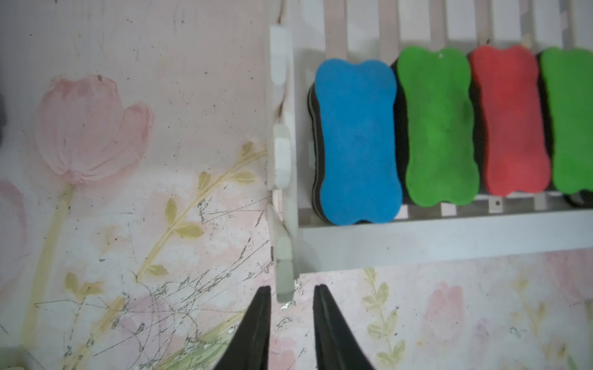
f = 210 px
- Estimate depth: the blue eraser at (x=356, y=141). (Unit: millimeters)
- I'd say 93 millimeters.
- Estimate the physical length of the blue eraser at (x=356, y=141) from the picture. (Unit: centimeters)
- I make the blue eraser at (x=356, y=141) about 6.8 centimeters.
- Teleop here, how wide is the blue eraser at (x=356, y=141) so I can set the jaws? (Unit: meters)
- 0.037 meters
